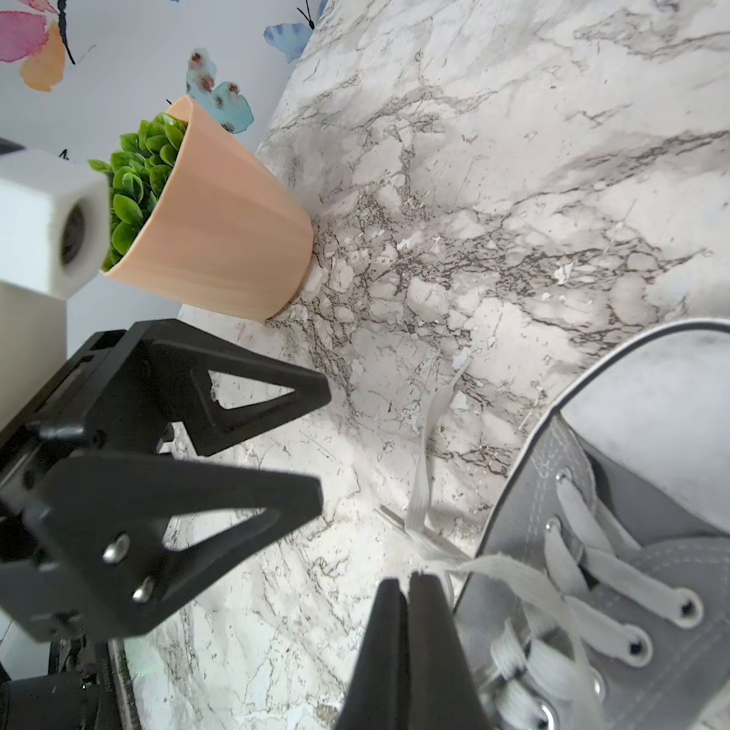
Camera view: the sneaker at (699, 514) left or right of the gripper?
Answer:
right
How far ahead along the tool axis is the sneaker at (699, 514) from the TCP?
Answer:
22 mm
